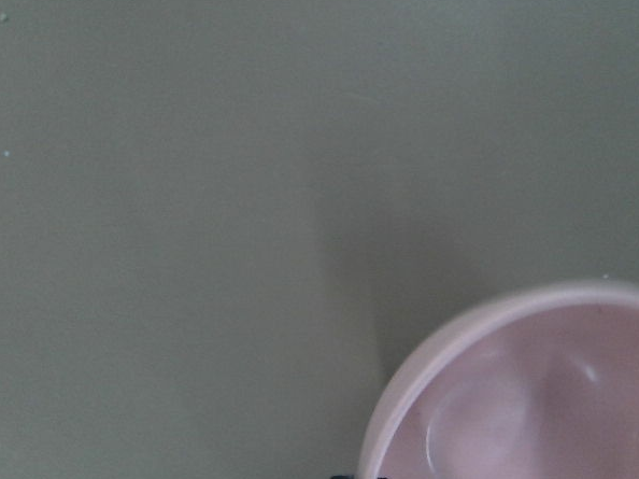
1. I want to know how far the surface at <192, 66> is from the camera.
About 18.5 centimetres.
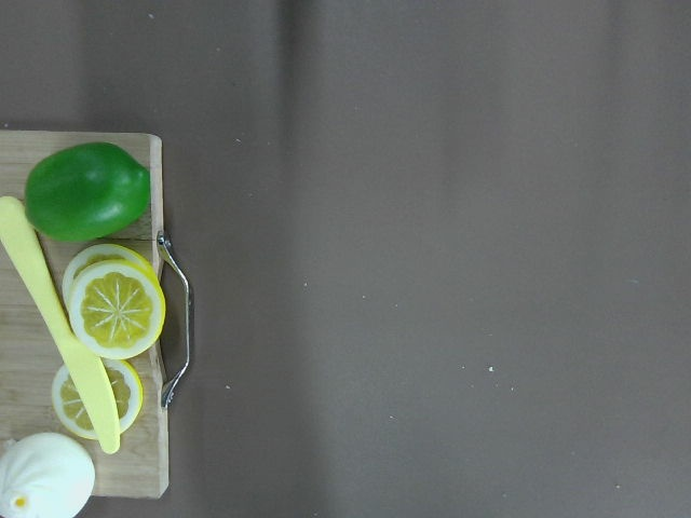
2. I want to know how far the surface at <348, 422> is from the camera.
About 34.0 centimetres.
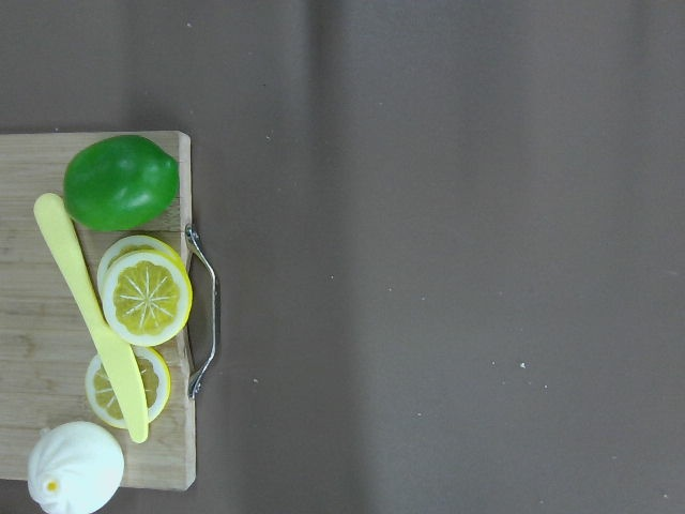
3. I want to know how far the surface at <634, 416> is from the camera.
About 31.3 centimetres.
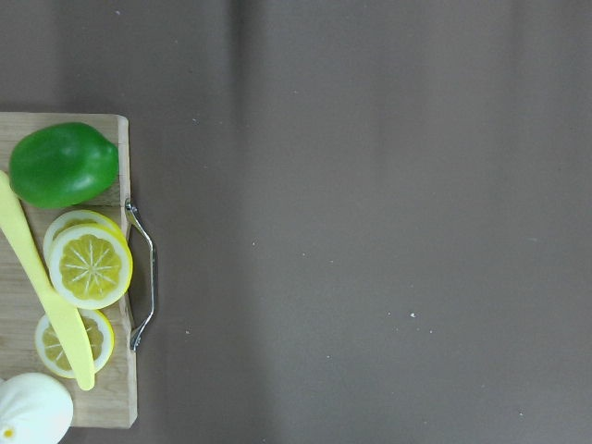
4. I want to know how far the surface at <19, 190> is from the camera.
About 26.9 centimetres.
